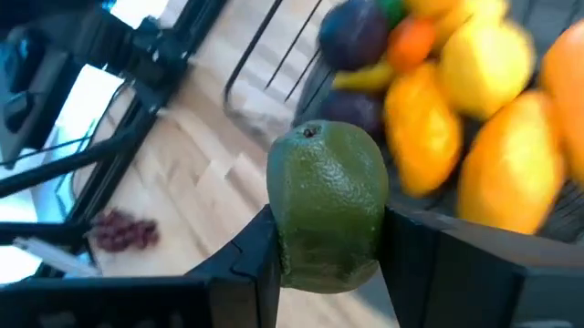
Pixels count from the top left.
Question: The produce @ column 327, row 174 — how wide is it in reality in millimeters? Leave out the unit.
Answer: 34

Question: I want to know how far the produce @ column 327, row 174 is from the camera. [millimeters] Leave out the unit.
Answer: 83

Question: If you measured the produce @ column 327, row 174 with a tape, what would you get along its longest side in millimeters? Leave out the unit.
Answer: 59

